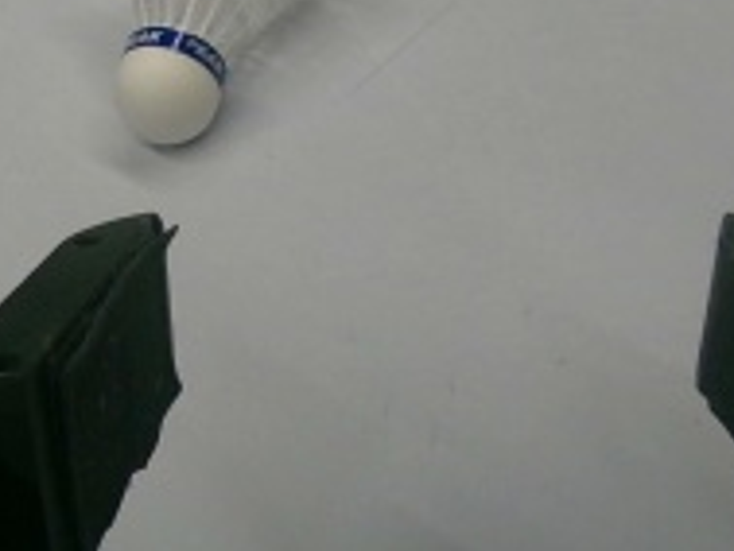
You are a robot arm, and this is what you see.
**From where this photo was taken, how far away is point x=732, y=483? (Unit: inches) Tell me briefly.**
The camera sees point x=732, y=483 at a depth of 5.4 inches.

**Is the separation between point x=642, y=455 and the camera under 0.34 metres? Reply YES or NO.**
YES.

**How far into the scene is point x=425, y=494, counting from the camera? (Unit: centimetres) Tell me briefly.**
Along the camera's viewing axis, point x=425, y=494 is 14.2 centimetres out.

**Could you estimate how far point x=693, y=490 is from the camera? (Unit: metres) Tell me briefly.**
The range from the camera to point x=693, y=490 is 0.137 metres.

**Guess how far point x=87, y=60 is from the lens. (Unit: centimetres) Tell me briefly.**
The distance from the camera to point x=87, y=60 is 24.2 centimetres.

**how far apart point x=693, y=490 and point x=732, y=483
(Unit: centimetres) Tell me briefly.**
As the crow flies, point x=693, y=490 to point x=732, y=483 is 0.6 centimetres.

